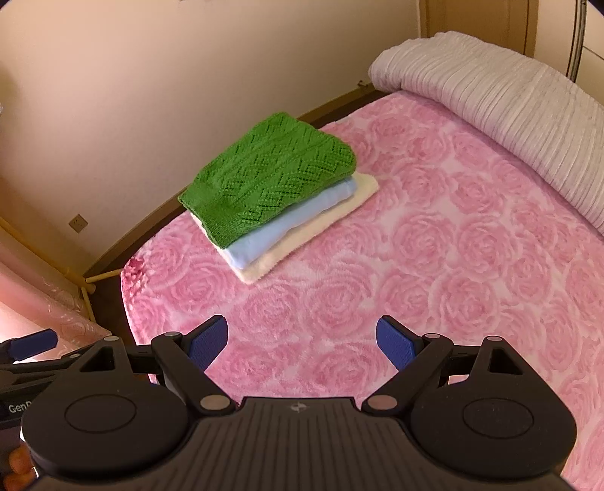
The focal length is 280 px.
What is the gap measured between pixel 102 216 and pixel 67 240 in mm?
263

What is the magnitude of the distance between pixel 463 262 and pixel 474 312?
0.326ft

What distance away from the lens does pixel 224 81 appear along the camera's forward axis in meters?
1.102

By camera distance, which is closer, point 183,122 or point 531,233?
point 531,233

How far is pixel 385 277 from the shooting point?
482mm

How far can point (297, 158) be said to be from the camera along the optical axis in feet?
1.446

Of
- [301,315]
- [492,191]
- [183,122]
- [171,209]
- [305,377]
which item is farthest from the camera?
[171,209]

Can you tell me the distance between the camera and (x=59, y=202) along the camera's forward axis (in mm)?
997

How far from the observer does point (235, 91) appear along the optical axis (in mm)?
1169

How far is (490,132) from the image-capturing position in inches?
21.91

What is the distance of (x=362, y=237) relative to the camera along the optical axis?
0.521 meters

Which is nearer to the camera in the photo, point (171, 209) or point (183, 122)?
point (183, 122)

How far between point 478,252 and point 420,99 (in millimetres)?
487

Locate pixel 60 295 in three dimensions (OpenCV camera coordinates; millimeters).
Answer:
(-1019, 155, 885)

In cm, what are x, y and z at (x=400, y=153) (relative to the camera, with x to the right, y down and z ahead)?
(23.9, -25.0, 60.8)

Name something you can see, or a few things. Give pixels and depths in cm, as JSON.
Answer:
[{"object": "pink rose-patterned blanket", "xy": [434, 264], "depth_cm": 47.7}, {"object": "rolled grey ribbed duvet", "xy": [510, 98], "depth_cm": 49.5}, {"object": "folded green knitted sweater", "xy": [269, 181], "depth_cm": 43.1}, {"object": "folded light blue garment", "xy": [294, 223], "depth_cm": 45.3}]

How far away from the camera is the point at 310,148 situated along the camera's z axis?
448 mm

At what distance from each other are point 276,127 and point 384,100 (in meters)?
0.407
